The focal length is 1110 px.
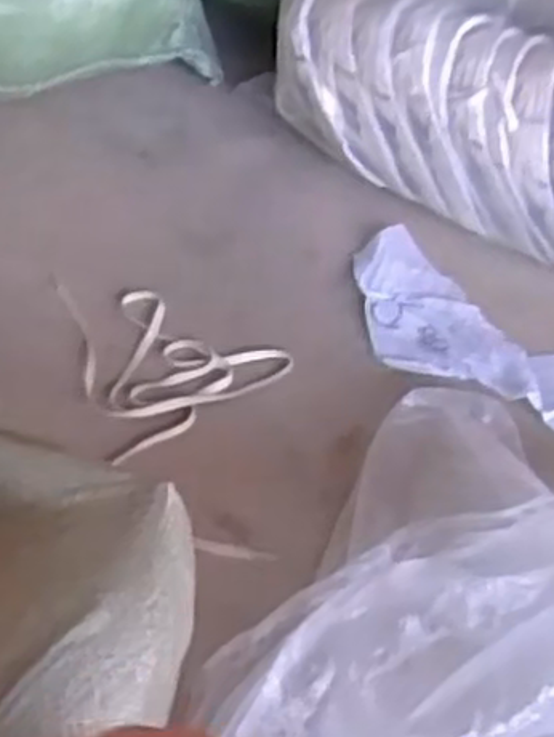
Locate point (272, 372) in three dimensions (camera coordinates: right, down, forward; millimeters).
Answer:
(-3, 3, 955)

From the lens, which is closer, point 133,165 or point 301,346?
point 301,346

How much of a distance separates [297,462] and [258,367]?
11.2 cm

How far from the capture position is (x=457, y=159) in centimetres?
100.1

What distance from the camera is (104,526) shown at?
606mm

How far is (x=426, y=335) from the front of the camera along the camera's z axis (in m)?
0.98

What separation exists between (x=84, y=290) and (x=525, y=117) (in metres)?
0.43

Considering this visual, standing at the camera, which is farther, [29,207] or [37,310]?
[29,207]

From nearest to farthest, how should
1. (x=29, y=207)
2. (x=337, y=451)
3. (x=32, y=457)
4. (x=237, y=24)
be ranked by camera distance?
(x=32, y=457) < (x=337, y=451) < (x=29, y=207) < (x=237, y=24)

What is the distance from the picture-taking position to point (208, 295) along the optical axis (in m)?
1.02

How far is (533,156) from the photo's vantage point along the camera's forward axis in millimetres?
956

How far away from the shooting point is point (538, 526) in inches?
30.52

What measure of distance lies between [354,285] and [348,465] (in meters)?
0.22

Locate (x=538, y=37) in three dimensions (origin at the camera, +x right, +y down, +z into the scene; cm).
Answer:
(23.3, -29.3, 96.4)

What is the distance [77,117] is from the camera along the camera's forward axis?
123.5 centimetres

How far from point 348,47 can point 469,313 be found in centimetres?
28.2

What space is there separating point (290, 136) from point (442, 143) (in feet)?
0.76

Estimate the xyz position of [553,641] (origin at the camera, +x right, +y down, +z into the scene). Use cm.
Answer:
(14.0, 13.7, 57.5)

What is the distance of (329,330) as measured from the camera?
990mm

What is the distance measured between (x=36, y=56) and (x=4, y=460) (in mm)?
644

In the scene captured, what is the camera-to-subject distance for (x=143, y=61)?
123.9 centimetres

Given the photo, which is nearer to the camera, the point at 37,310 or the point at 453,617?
the point at 453,617

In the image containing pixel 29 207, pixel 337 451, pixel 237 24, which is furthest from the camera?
pixel 237 24
